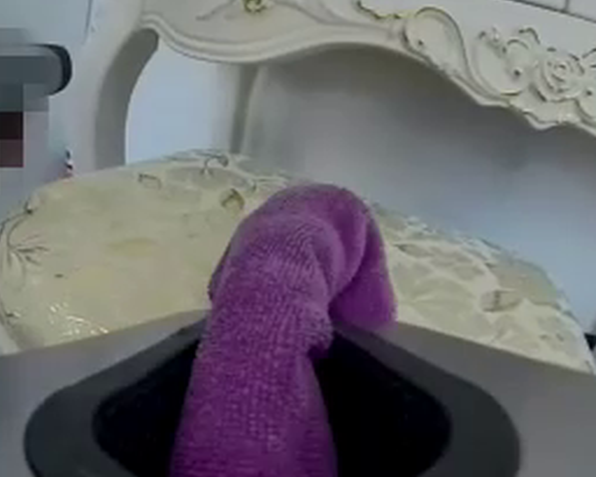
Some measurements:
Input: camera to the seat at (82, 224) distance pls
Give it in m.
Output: 0.17 m
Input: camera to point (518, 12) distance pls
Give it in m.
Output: 0.21 m
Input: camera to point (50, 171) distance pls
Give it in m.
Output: 0.92 m
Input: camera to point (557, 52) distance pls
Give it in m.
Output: 0.21 m
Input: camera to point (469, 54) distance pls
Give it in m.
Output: 0.23 m
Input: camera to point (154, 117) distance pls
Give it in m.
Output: 0.86 m
